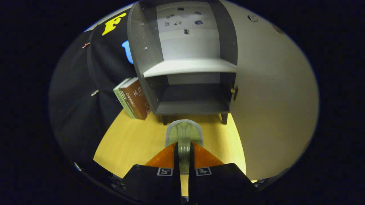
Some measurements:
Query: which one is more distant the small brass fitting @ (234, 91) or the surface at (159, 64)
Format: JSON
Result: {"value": "surface at (159, 64)"}
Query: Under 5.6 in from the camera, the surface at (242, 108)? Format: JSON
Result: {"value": false}
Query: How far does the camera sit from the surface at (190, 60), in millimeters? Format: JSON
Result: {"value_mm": 406}
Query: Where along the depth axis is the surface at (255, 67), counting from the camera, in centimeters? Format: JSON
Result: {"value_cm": 16.1}
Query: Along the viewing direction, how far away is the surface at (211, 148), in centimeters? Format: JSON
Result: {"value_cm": 38.4}
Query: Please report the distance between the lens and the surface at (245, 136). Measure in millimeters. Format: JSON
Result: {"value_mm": 231}
